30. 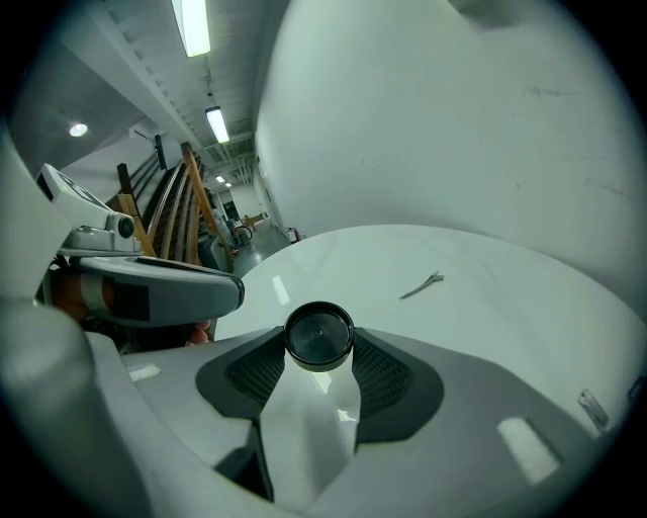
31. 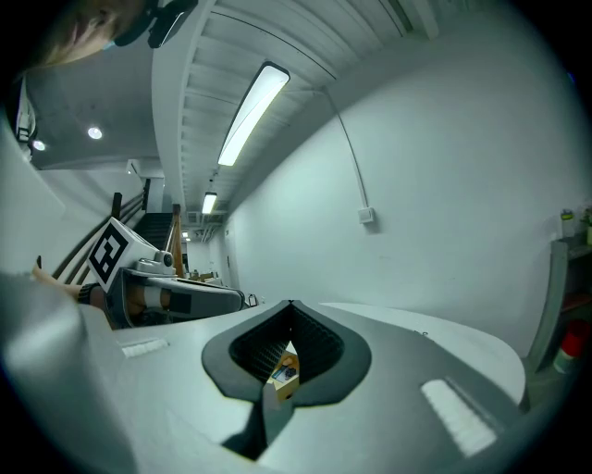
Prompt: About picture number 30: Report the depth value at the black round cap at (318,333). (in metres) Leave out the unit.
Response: 0.106

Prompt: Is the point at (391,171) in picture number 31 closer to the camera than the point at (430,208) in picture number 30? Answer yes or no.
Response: No

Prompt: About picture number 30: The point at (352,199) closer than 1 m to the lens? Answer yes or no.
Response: Yes

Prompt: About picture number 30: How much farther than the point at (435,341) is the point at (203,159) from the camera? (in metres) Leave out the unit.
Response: 2.576

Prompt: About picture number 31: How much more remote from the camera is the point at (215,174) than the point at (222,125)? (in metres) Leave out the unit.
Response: 0.888

